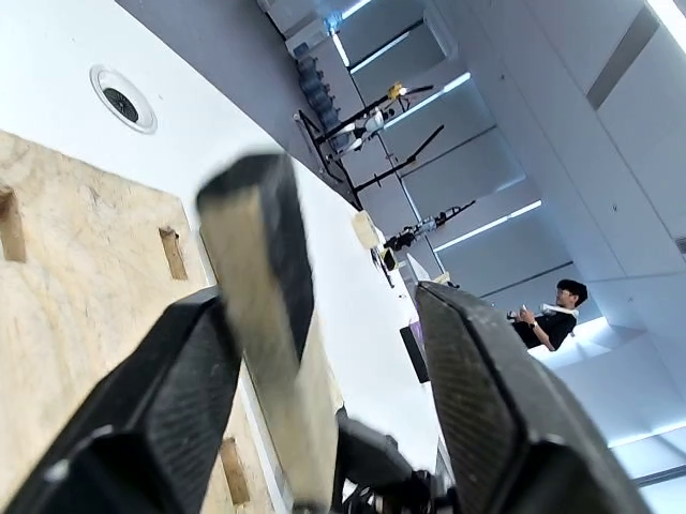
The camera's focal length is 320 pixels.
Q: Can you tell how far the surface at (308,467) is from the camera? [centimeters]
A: Around 10 centimeters.
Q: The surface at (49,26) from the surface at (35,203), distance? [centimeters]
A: Just about 18 centimeters.
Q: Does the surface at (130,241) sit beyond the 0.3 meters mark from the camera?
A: No
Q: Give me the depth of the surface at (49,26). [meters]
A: About 0.23 meters from the camera.
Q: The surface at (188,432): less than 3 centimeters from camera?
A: No
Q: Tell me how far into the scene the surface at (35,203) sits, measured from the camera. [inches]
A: Roughly 6 inches from the viewpoint.
